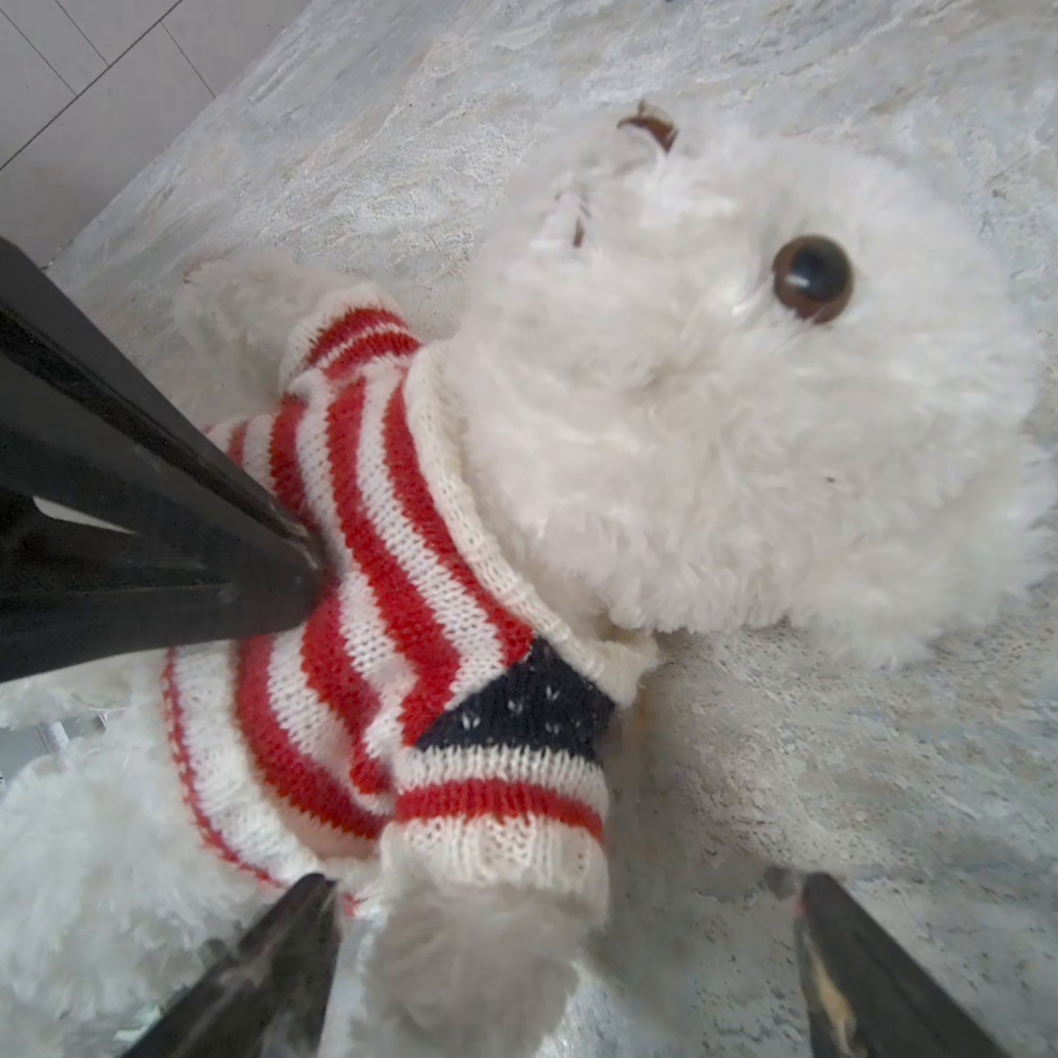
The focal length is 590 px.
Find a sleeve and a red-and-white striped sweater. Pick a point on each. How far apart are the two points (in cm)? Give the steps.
Sleeve: pixel (352, 332), depth ≈ 16.3 cm
Red-and-white striped sweater: pixel (387, 736), depth ≈ 11.5 cm
Difference in the image plane ≈ 9.4 cm
Depth difference = 16.3 - 11.5 = 4.8 cm
Total distance = √(difference in the image plane² + depth difference²) = √(9.4² + 4.8²) = 10.6 cm
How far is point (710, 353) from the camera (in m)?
0.11
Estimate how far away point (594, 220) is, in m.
0.11
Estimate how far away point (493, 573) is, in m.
0.12
